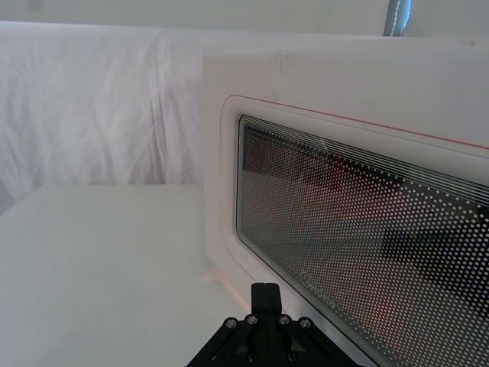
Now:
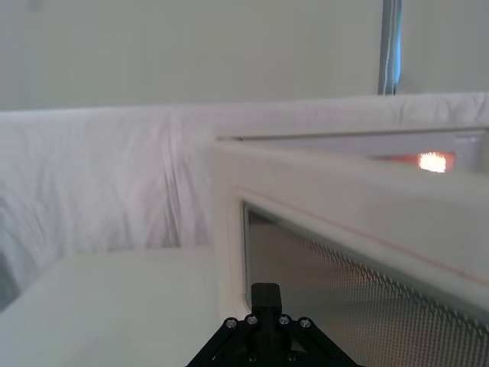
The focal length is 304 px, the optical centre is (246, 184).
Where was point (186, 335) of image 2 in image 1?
[169, 265]
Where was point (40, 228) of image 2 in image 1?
[14, 157]
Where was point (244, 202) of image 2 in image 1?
[240, 116]
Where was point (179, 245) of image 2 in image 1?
[164, 183]
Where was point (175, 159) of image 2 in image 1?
[162, 90]
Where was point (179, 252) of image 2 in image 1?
[164, 189]
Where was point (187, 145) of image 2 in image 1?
[176, 75]
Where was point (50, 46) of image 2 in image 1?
out of view
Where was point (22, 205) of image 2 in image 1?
out of view
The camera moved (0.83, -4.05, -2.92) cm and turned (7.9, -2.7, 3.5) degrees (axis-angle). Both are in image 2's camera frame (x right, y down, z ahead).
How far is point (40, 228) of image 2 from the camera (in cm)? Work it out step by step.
Match in image 1: (14, 157)
Lens distortion: small
Without the rotation = (14, 157) rotated by (-7.9, 2.7, -3.5) degrees = (36, 212)
Shift in y = 212 - 228 = -16 px
Pixels from centre = 212 - 184 = 28 px
Depth = (focal length × move down - pixels from centre × move ahead) / shift = (304 × (-4.05) - 28 × (-2.92)) / (-16) = (-1231.2 - (-81.76)) / (-16) = -1149.44 / (-16) = 71.8 cm
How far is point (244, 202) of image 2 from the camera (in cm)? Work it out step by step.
Match in image 1: (240, 116)
Lens distortion: small
Without the rotation = (240, 116) rotated by (-7.9, 2.7, -3.5) degrees = (252, 159)
Shift in y = 159 - 202 = -43 px
Pixels from centre = 159 - 184 = -25 px
Depth = (focal length × move down - pixels from centre × move ahead) / shift = (304 × (-4.05) - (-25) × (-2.92)) / (-43) = (-1231.2 - 73) / (-43) = -1304.2 / (-43) = 30.3 cm
